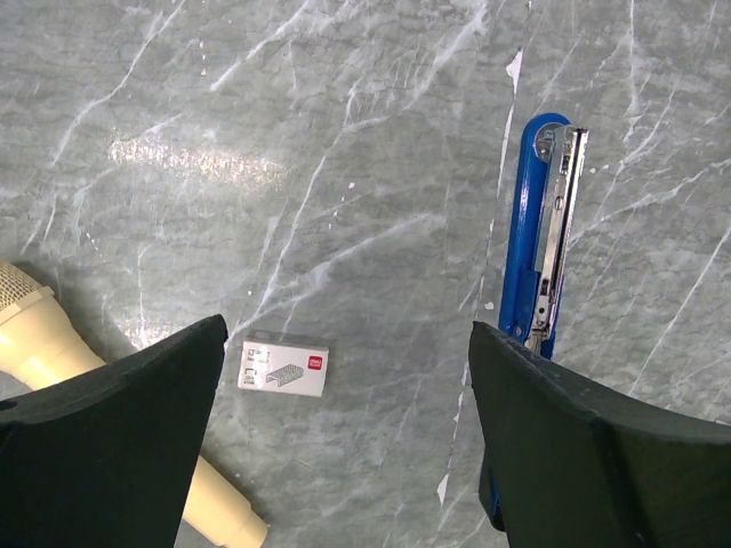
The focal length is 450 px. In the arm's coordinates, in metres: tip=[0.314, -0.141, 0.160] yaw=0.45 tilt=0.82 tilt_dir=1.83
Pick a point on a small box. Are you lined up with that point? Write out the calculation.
Small box: at (272, 368)
Going straight down, the gripper lands at: (312, 285)
Gap right in the image ≈ -0.026 m
Gap up in the image ≈ -0.052 m
Image right, in the arm's axes = (cos(yaw), sin(yaw)) = (cos(0.45), sin(0.45)) = (0.900, 0.435)
Image up, in the arm's axes = (-sin(yaw), cos(yaw)) = (-0.435, 0.900)
Move = gap right * image right + gap up * image up = -0.026 * (0.900, 0.435) + (-0.052) * (-0.435, 0.900) = (-0.001, -0.058) m
Target = tip + move = (0.314, -0.141) + (-0.001, -0.058) = (0.313, -0.199) m
Length of the move = sqrt((-0.001)^2 + (-0.058)^2) = 0.058 m
Lined up (within 0.02 m)? 0.058 >= 0.02, so no
